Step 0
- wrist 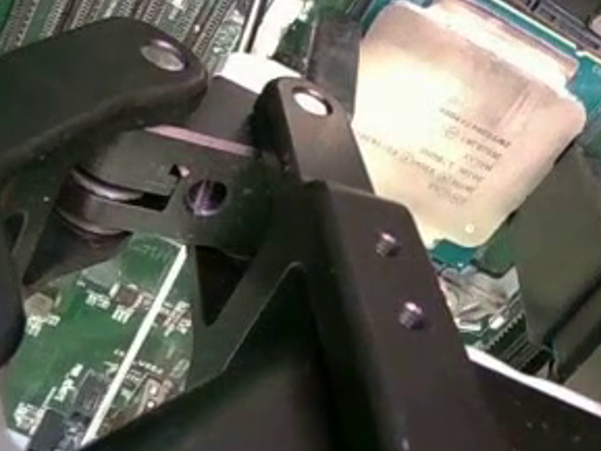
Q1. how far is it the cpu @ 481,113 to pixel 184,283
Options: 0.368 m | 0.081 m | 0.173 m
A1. 0.081 m

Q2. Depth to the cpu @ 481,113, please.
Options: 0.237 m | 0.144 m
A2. 0.144 m

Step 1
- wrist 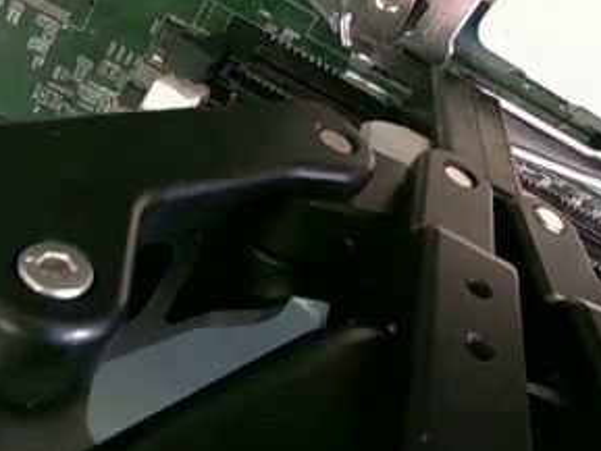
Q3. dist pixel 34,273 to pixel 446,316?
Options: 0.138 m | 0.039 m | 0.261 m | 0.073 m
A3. 0.039 m

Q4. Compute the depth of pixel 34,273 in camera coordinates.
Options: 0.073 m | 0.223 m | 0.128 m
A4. 0.073 m

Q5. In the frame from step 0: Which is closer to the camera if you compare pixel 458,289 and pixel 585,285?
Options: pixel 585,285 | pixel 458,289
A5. pixel 585,285

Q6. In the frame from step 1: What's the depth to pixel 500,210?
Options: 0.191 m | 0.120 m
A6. 0.120 m

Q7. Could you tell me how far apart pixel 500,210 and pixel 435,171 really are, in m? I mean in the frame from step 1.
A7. 0.015 m

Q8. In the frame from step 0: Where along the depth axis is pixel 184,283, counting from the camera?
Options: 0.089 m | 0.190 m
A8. 0.190 m

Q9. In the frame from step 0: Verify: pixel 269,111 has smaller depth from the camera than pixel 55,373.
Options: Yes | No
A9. Yes

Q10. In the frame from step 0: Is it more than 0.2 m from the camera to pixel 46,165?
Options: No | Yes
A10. No

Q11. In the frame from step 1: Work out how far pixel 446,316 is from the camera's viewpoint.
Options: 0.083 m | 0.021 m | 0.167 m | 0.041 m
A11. 0.083 m

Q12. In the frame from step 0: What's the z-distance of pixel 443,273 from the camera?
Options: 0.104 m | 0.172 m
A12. 0.172 m

